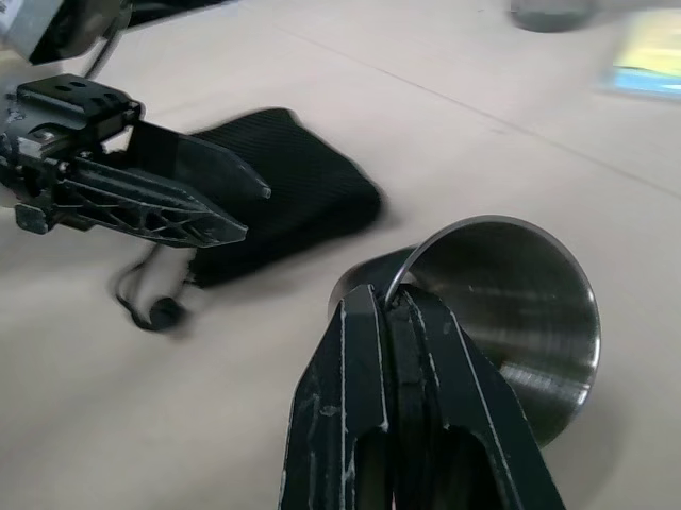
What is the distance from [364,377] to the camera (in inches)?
2.48

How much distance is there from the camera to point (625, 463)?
13.5 centimetres

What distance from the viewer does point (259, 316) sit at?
19.5 centimetres

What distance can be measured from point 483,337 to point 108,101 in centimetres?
18.9

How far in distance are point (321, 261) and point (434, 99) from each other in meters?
0.184

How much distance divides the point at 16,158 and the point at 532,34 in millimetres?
422

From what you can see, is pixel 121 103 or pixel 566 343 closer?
pixel 566 343

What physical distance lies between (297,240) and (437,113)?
0.532 feet

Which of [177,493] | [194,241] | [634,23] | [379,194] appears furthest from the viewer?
[634,23]

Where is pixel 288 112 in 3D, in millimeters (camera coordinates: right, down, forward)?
(-33, -105, 308)

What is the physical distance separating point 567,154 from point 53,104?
0.274 meters

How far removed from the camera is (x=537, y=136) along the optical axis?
27.4 centimetres

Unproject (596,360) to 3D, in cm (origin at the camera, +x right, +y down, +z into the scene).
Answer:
(7.1, 2.9, 11.3)

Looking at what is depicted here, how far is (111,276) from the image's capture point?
8.75 inches

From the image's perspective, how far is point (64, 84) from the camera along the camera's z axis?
18.7 cm

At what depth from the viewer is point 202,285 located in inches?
8.32

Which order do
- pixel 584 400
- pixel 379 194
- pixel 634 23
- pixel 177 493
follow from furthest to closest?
pixel 634 23
pixel 379 194
pixel 177 493
pixel 584 400

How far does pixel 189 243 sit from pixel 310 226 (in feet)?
0.207

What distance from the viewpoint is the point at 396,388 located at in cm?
6.5

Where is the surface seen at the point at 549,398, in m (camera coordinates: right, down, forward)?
(0.061, 0.041, 0.119)

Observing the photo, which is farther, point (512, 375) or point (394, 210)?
point (394, 210)

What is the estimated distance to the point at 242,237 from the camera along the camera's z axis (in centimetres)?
18.1

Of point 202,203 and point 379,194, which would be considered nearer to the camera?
point 202,203
